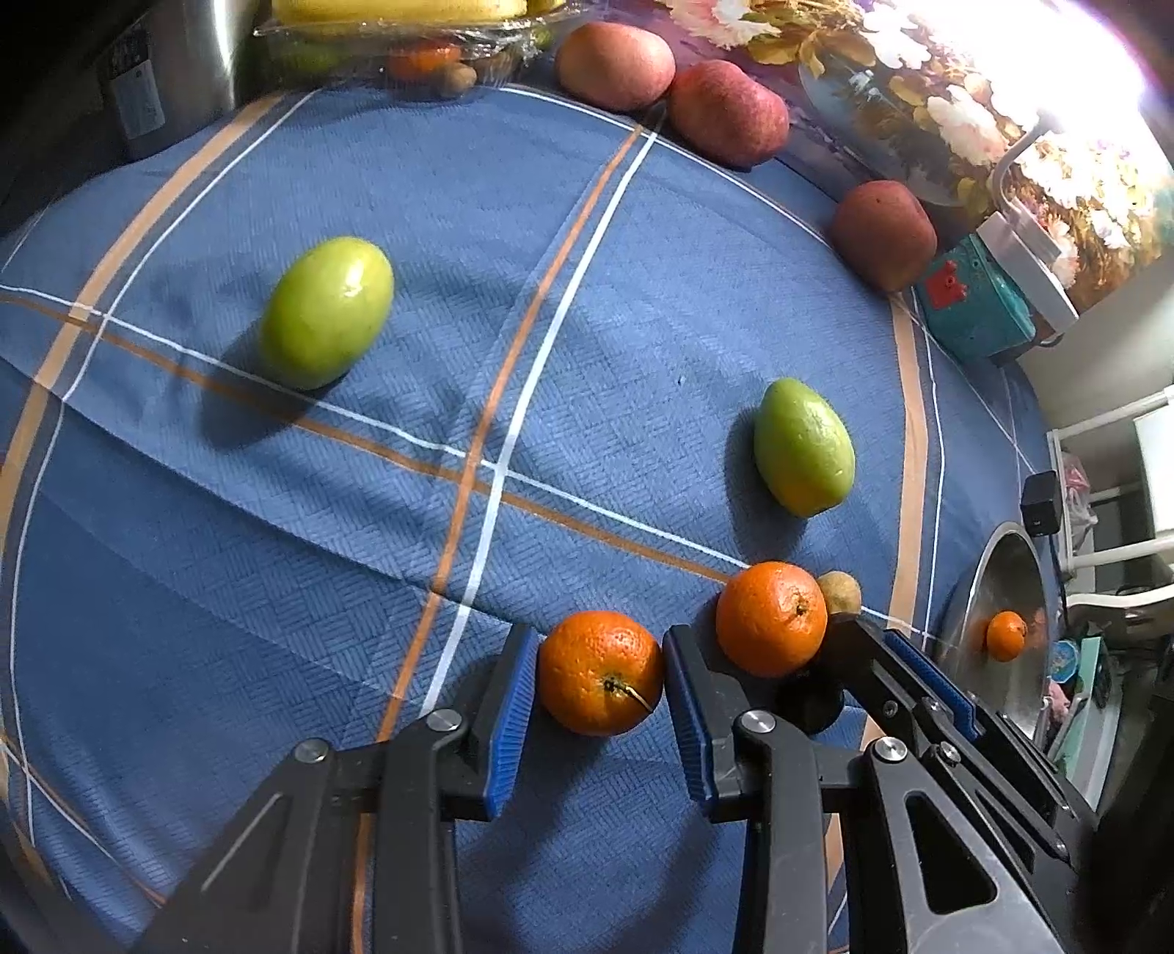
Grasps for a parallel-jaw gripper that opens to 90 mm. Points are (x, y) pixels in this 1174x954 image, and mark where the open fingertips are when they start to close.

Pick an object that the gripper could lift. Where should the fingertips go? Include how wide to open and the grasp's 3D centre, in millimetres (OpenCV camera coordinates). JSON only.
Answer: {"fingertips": [[736, 360], [828, 543]], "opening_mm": 84, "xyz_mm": [76, -26, 167]}

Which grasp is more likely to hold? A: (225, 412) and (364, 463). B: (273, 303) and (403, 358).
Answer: B

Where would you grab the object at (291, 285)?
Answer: [[254, 292], [432, 376]]

